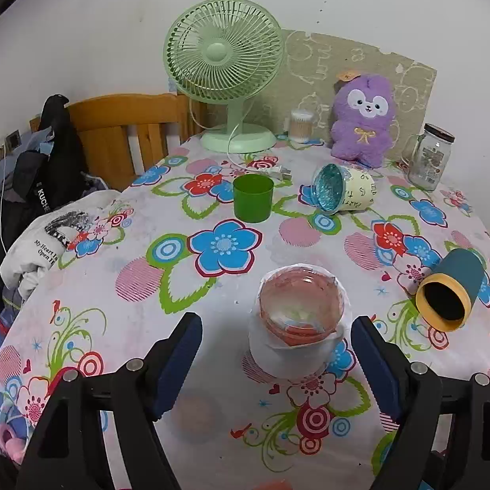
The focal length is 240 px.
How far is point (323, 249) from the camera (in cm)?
28.8
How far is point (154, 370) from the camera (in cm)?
7.0
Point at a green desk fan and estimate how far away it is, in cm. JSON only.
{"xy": [223, 51], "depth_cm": 29.0}
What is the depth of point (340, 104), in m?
0.447
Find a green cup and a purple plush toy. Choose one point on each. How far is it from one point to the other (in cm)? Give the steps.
Green cup: at (260, 183), depth ≈ 31.7 cm
Purple plush toy: at (363, 103), depth ≈ 42.2 cm
Offset across the image ≈ 30.6 cm
Depth offset = 42.2 − 31.7 = 10.5 cm
Total distance = √(offset across the image² + depth offset²) = √(30.6² + 10.5²) = 32.4 cm
